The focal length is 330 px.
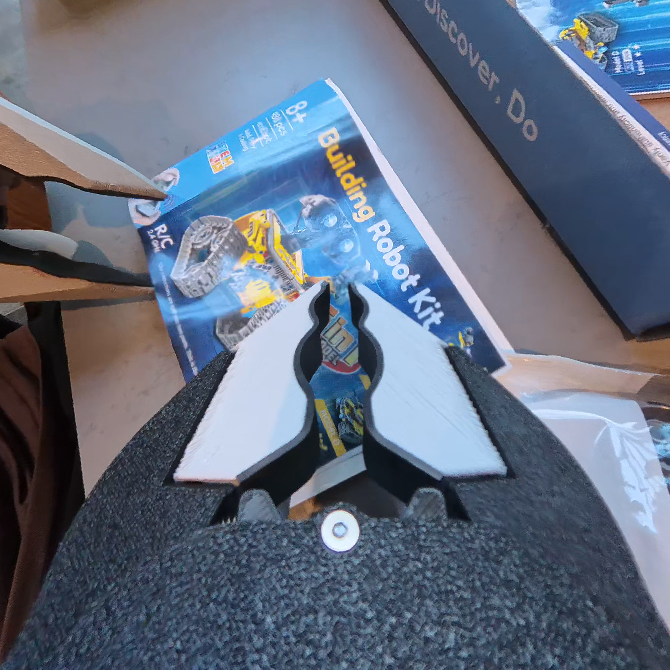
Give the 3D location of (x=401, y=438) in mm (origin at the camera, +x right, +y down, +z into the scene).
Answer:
(14, 22, 71)

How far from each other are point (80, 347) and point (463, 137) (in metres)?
0.23

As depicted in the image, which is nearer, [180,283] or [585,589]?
[585,589]

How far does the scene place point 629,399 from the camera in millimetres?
111

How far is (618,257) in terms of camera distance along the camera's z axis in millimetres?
113

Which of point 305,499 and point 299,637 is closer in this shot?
point 299,637

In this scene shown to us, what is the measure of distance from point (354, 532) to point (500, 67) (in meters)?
0.16

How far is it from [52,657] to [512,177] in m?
0.20

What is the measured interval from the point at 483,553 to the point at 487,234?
5.36 inches

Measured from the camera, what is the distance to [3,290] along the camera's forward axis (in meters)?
0.14

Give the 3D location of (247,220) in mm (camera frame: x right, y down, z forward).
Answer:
(-45, -59, 169)

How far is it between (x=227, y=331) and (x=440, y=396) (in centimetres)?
11.3

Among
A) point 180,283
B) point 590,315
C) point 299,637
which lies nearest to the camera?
point 299,637

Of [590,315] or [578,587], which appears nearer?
[578,587]

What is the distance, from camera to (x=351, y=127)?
16.6 centimetres

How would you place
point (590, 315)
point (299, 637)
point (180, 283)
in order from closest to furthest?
1. point (299, 637)
2. point (590, 315)
3. point (180, 283)

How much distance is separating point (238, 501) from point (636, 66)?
9.19 inches

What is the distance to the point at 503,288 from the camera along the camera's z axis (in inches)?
5.65

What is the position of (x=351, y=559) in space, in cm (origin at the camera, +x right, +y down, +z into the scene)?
(0.3, 3.3, 5.0)

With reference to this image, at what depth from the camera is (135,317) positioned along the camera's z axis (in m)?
0.18

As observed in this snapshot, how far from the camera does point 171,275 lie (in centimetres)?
17.3

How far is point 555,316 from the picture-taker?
0.14m

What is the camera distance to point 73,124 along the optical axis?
228mm
